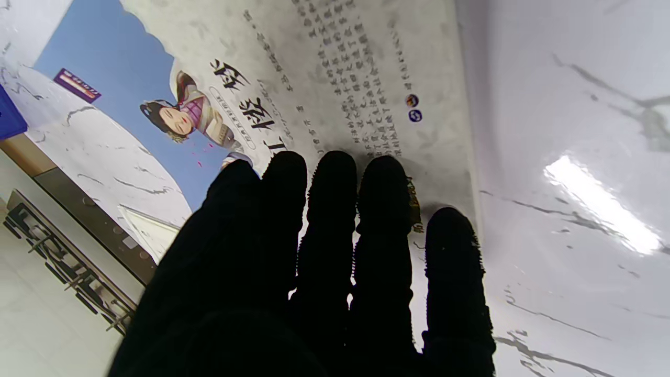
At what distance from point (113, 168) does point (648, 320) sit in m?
0.432

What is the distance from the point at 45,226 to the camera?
571 millimetres

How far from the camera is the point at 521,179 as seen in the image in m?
0.097

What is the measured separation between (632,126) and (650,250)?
44 mm

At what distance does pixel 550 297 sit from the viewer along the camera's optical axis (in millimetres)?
118

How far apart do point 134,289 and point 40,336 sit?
147 millimetres

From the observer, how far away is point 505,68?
0.082 m

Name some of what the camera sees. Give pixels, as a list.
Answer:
- cover (314, 78)

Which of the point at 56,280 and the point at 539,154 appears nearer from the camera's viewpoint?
the point at 539,154

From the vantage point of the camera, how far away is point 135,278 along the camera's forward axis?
0.578 m

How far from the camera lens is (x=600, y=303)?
0.352ft

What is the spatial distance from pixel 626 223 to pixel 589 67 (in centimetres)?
5.1

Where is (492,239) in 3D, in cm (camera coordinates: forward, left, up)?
(11.7, -6.9, -1.7)

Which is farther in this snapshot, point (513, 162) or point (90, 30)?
point (90, 30)

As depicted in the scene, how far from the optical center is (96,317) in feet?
1.688

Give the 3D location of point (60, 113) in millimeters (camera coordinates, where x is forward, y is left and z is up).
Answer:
(319, 298, 95)

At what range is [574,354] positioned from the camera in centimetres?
12.9
